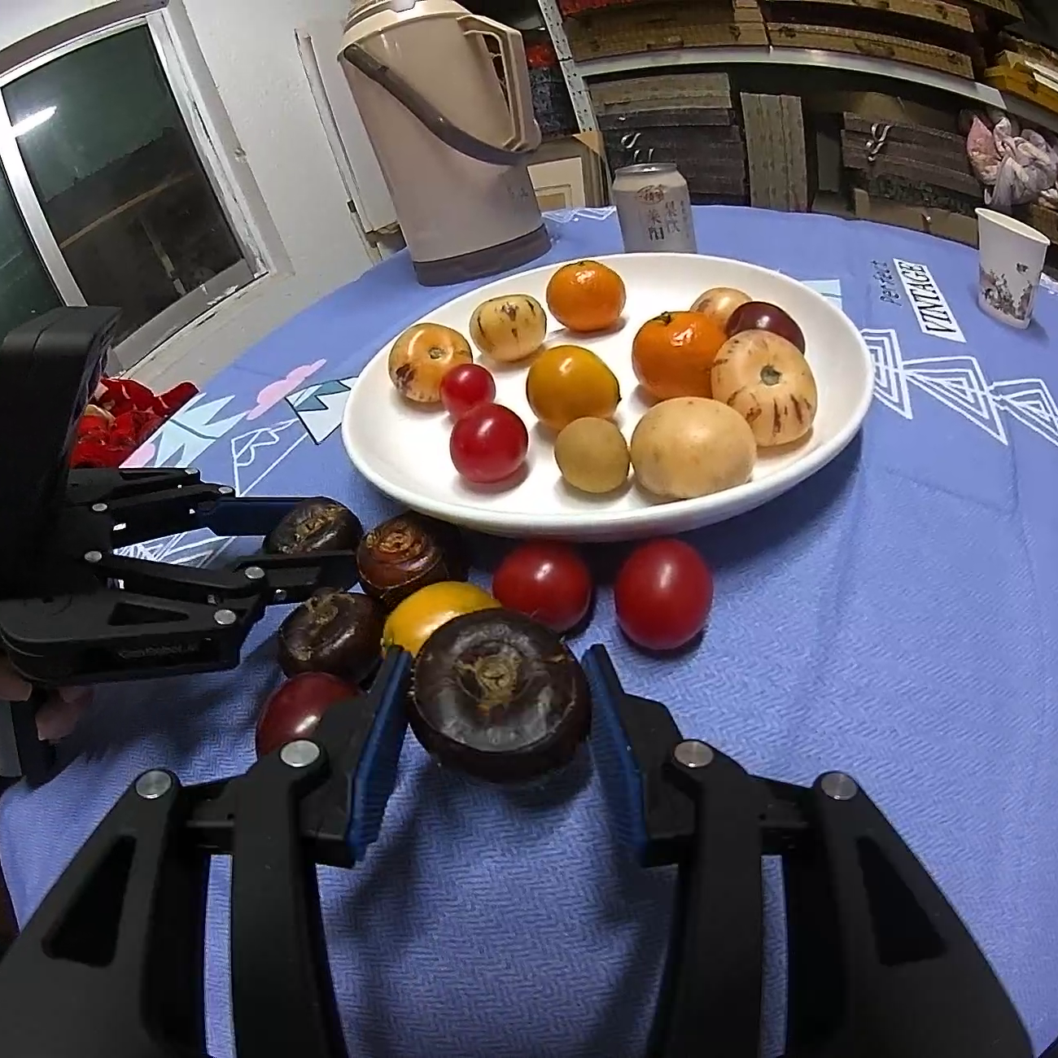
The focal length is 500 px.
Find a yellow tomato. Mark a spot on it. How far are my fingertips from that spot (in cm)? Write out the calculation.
Where the fingertips would meet: at (498, 673), depth ≈ 12.9 cm
Yellow tomato: at (567, 383), depth ≈ 19.1 cm
Forward = object depth − fingertip depth = 19.1 − 12.9 = 6.2 cm
Right of the fingertips ≈ 2.8 cm
Down from the fingertips ≈ -9.7 cm
Distance = √(forward² + right² + down²) = √(6.2² + 2.8² + (-9.7)²) = 11.8 cm
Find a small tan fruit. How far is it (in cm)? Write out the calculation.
Position in the image: (590, 446)
Edges: (592, 417), (592, 492)
Apparent size = 492 − 417 = 75 px
Physical size ≈ 2.7 cm
Depth = focal length × physical size / apparent size = 500 × 2.7 / 75 = 18.0 cm
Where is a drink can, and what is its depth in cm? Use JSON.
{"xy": [653, 203], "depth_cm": 32.1}
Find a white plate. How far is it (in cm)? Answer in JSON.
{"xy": [395, 442], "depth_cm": 23.9}
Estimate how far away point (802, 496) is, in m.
0.17
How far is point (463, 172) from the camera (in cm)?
38.7
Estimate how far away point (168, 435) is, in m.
0.40
